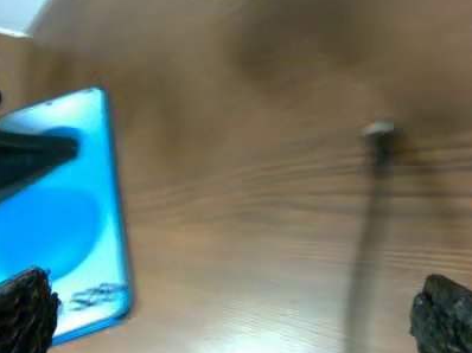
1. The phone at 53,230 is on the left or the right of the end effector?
left
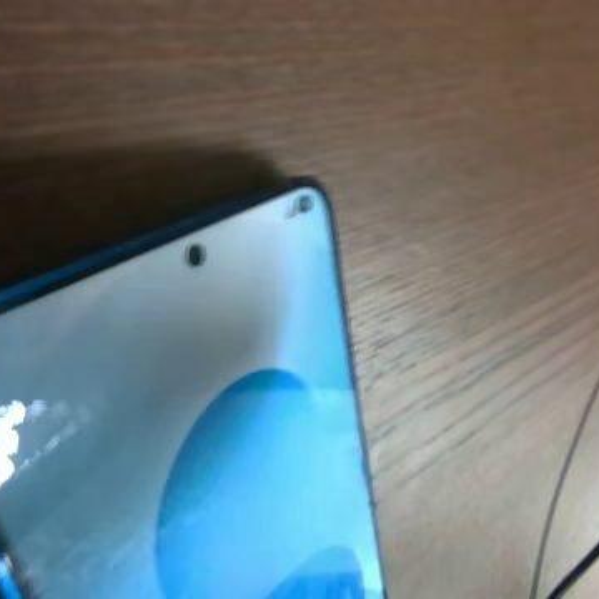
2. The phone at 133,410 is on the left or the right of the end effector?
left
